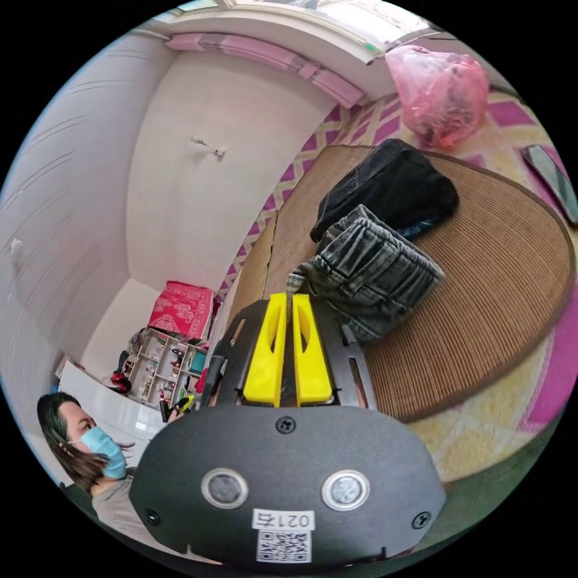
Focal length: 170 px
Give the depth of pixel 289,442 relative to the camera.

Estimated at 0.04m.

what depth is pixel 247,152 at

I'd estimate 1.60m.

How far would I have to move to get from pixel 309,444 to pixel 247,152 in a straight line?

approx 2.38m

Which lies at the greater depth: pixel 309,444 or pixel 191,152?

Pixel 191,152, it's more distant.

